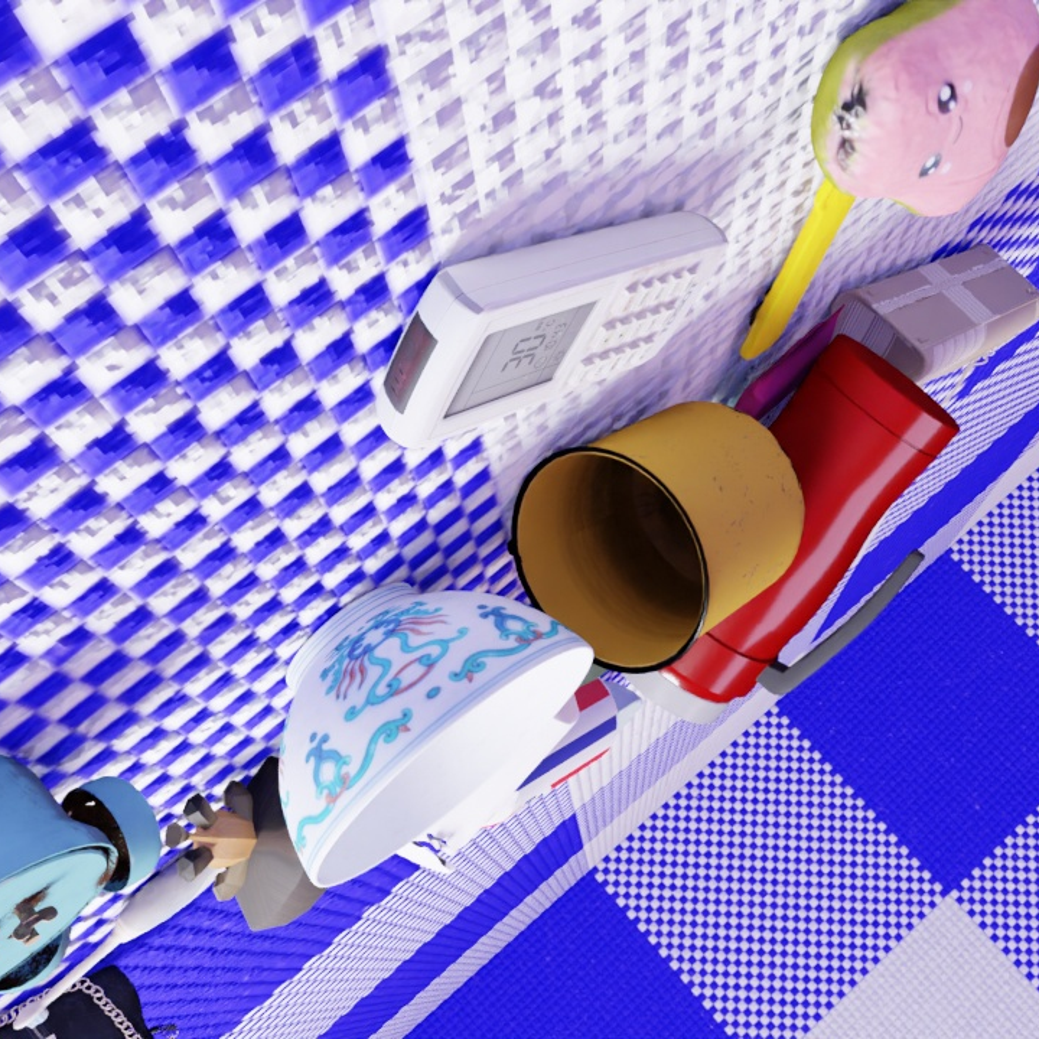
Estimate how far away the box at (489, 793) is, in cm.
65.8
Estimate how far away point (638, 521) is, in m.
0.55
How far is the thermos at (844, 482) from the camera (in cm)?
67.0
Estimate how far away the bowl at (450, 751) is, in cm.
54.8
